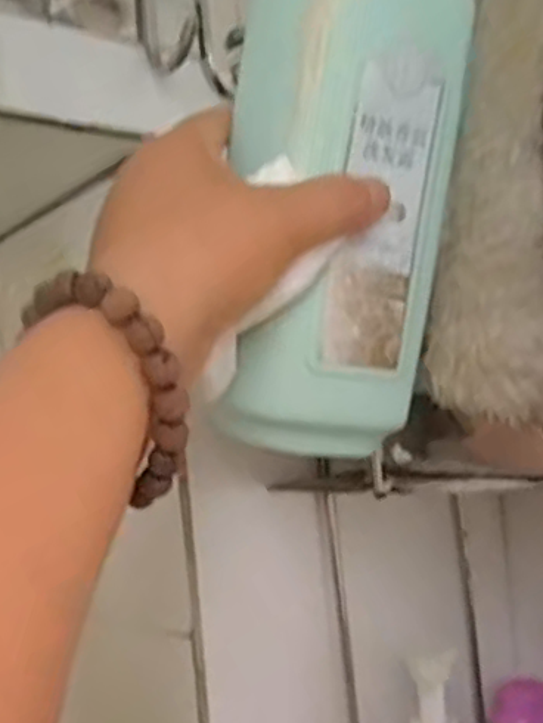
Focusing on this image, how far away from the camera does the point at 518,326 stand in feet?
1.021

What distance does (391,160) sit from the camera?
1.014 feet

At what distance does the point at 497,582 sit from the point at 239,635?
0.731 ft

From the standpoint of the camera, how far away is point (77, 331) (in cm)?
21.9

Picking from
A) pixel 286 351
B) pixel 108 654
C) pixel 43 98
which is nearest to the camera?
pixel 286 351

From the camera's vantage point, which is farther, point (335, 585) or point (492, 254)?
point (335, 585)

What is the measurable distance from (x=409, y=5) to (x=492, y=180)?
0.232 ft

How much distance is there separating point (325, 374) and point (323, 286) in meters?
0.031

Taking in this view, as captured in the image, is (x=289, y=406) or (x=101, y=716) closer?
(x=289, y=406)

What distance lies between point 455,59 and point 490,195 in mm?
55

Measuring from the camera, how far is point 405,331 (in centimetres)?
32.1

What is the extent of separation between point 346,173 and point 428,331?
75 mm

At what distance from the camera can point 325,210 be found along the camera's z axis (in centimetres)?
28.2

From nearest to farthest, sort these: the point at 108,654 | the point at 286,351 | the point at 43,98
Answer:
the point at 286,351 → the point at 108,654 → the point at 43,98

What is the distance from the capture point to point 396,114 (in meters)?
0.306

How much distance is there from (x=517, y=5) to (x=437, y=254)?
91 millimetres

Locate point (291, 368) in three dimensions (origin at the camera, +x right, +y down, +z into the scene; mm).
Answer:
(7, 3, 306)

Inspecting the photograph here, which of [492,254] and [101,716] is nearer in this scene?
[492,254]

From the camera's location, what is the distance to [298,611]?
1.516 feet

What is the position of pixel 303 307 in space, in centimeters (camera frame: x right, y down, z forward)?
(1.1, -1.9, 30.3)

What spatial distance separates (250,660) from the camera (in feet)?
1.502

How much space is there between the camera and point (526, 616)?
1.880ft

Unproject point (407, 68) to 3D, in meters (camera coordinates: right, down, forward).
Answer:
(0.049, -0.105, 0.306)
